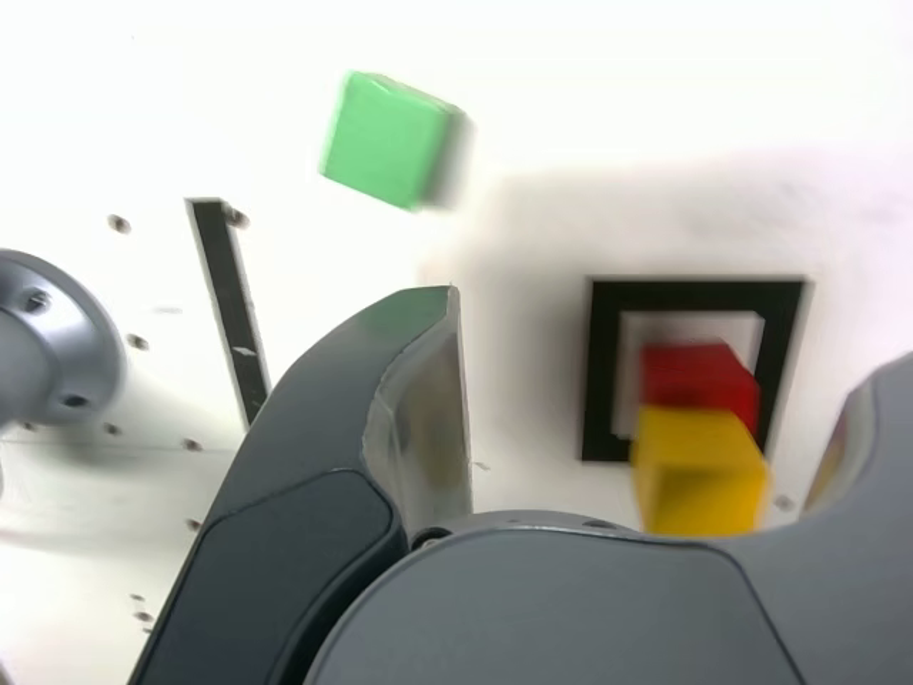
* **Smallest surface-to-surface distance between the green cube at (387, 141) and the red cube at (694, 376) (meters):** 0.123
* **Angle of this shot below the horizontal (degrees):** 63
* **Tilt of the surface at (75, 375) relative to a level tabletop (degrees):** 33
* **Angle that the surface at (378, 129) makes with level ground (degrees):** 0
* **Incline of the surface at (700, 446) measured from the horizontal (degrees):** 89
